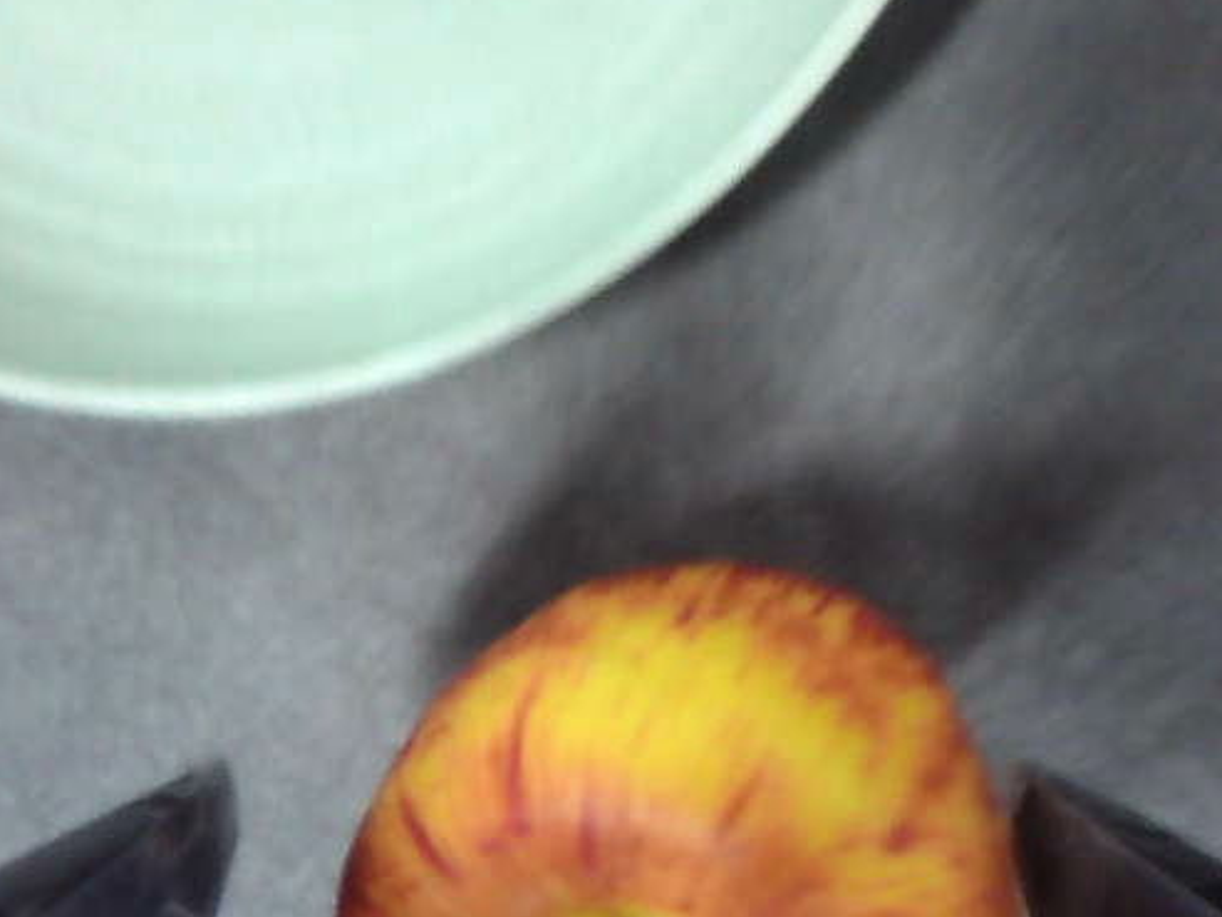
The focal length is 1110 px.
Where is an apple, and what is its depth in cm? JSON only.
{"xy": [685, 846], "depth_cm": 9.6}
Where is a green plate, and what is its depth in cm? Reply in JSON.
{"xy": [110, 197], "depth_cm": 15.0}
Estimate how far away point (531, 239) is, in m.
0.131
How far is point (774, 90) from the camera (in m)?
0.118
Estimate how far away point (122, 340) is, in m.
0.141
